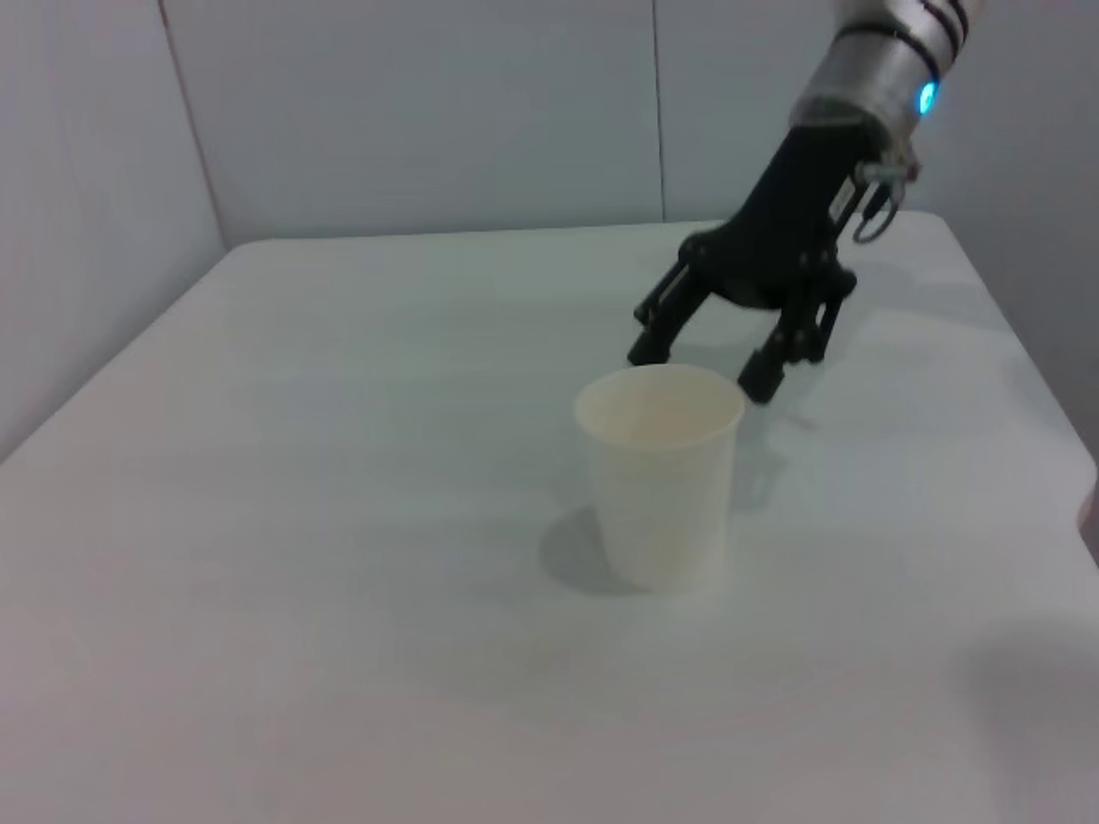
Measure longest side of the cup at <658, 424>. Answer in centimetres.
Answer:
9.7 cm
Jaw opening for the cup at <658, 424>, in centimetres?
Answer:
5.9 cm
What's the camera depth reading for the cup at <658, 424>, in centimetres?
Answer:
45.9 cm
